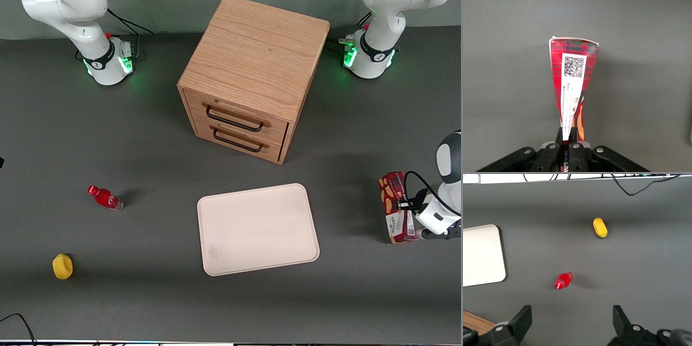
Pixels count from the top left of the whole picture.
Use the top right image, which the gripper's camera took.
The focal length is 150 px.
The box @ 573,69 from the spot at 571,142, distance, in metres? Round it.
Approx. 0.06 metres.
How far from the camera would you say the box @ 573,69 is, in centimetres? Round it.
Approx. 12 centimetres.
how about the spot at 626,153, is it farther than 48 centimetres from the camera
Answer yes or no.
No.
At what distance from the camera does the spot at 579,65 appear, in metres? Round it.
Approx. 0.12 metres.
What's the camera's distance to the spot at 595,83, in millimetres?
Approx. 269 millimetres.
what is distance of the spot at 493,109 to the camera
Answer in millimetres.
Approx. 281 millimetres.
